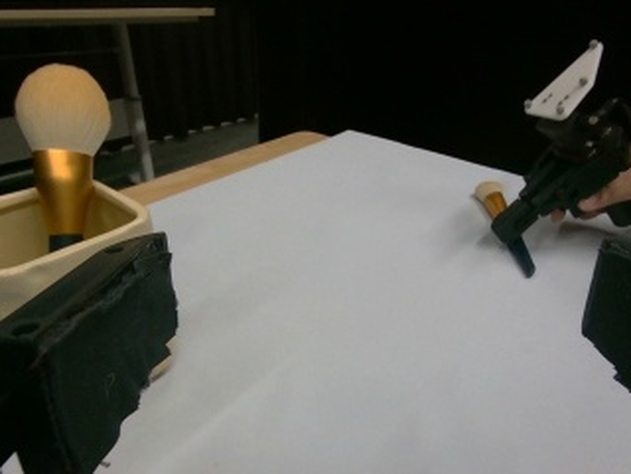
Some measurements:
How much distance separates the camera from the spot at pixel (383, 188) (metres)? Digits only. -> 0.525
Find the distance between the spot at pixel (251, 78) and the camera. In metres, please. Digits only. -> 2.635
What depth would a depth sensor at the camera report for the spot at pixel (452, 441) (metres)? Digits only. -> 0.238
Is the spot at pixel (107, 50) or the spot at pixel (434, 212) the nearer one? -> spot at pixel (434, 212)
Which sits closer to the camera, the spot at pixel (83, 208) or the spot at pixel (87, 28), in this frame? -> spot at pixel (83, 208)
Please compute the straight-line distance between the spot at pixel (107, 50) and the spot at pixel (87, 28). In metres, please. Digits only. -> 0.102
